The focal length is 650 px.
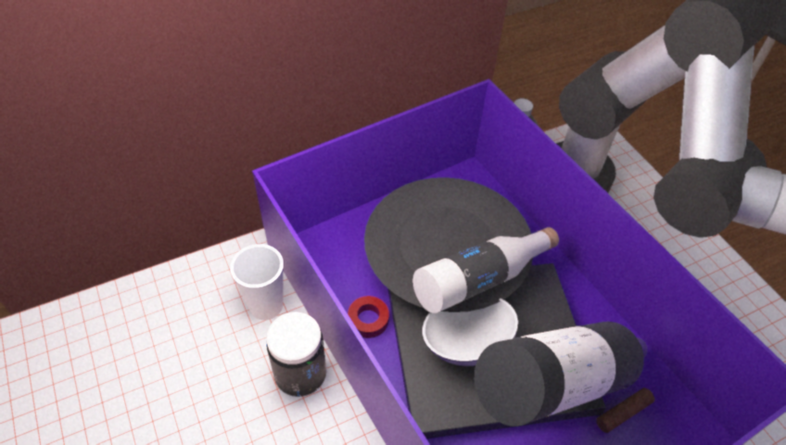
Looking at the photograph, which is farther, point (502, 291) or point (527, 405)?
point (502, 291)

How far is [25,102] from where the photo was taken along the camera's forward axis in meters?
1.080

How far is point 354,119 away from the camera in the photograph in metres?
1.460

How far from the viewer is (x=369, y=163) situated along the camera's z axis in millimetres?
1001

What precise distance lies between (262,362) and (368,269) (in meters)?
0.210

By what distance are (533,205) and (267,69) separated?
579 millimetres

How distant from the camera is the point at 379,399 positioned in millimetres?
756

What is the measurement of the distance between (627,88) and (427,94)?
2.184 feet

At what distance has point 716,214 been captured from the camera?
0.776m

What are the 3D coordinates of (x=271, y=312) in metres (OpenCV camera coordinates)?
(-0.173, 0.128, 0.919)

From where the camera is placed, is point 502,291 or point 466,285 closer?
point 466,285

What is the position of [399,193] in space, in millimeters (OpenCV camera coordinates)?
(9, -45, 1004)

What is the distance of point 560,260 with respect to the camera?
1.012 meters

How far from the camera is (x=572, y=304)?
3.160 ft

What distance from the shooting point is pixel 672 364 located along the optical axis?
89.5cm

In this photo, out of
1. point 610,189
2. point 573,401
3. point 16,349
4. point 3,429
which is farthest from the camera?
point 610,189

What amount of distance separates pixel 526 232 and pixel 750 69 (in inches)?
13.99
